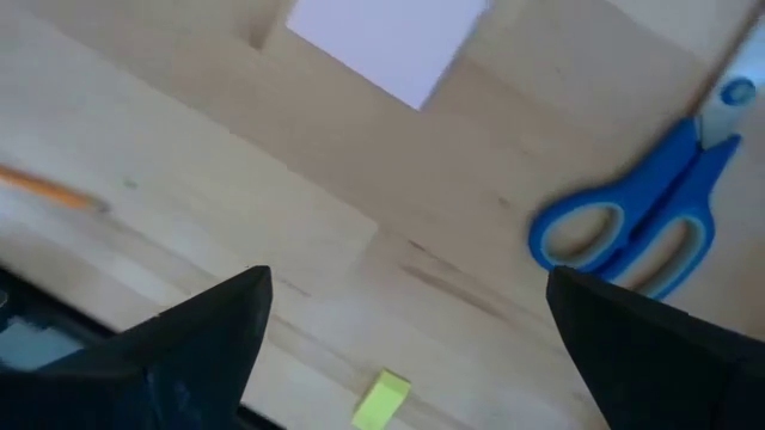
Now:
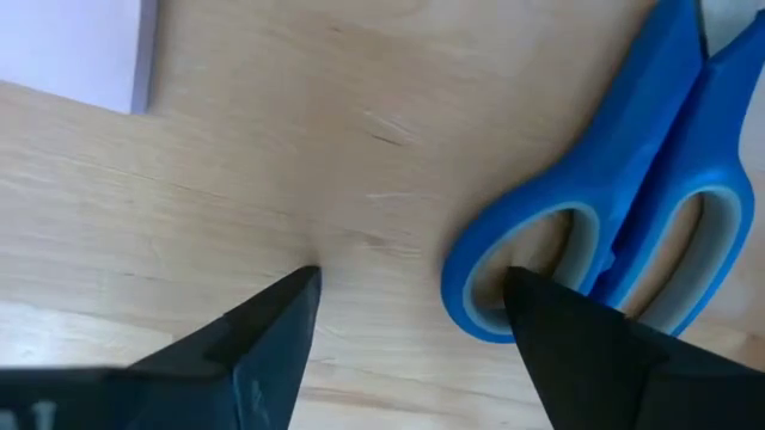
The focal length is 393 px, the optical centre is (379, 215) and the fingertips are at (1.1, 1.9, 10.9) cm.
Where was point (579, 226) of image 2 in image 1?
[614, 219]
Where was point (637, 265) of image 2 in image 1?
[638, 250]
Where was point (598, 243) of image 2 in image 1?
[620, 231]
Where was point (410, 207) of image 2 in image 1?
[527, 187]
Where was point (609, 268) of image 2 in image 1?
[623, 247]
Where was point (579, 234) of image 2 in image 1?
[612, 223]
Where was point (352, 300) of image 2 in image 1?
[478, 229]
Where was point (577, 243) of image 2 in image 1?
[611, 228]
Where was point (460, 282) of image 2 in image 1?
[540, 234]
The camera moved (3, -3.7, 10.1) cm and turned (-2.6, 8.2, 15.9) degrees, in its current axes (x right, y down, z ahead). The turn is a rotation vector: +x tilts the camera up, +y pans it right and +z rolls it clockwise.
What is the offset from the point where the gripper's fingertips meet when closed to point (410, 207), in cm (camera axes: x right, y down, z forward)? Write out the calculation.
In image 1: (527, 187)
Lens distortion: small
With the camera's turn undone = (527, 187) rotated by (2.6, -8.2, -15.9) degrees = (452, 140)
Parallax in y = 140 - 207 = -67 px
Pixels from centre = 140 - 215 = -75 px
Depth = (focal length * move down - pixels from centre * move ahead) / parallax = (393 * (-3.7) - (-75) * 10.1) / (-67) = (-1454.1 - (-757.5)) / (-67) = -696.6 / (-67) = 10.4 cm
Right of the camera = (x - centre x) * depth / focal length = (410 - 379) * 10.4 / 393 = 0.8 cm
Down from the camera = (y - centre y) * depth / focal length = (207 - 215) * 10.4 / 393 = -0.2 cm
Offset = (right, down, depth) - fingertips = (0.8, -0.2, 10.4) - (1.1, 1.9, 10.9) = (-0.3, -2.1, -0.5) cm
Between the fingers? no
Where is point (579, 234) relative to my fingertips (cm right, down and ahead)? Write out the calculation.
In image 1: (612, 223)
Lens distortion: small
With the camera's turn undone = (612, 223) rotated by (2.6, -8.2, -15.9) degrees = (534, 153)
Parallax in y = 153 - 234 = -81 px
Pixels from centre = 153 - 215 = -62 px
Depth = (focal length * move down - pixels from centre * move ahead) / parallax = (393 * (-3.7) - (-62) * 10.1) / (-81) = (-1454.1 - (-626.2)) / (-81) = -827.9 / (-81) = 10.2 cm
Right of the camera = (x - centre x) * depth / focal length = (579 - 379) * 10.2 / 393 = 5.2 cm
Down from the camera = (y - centre y) * depth / focal length = (234 - 215) * 10.2 / 393 = 0.5 cm
Offset = (right, down, depth) - fingertips = (5.2, 0.5, 10.2) - (1.1, 1.9, 10.9) = (4.1, -1.4, -0.7) cm
Between the fingers? maybe
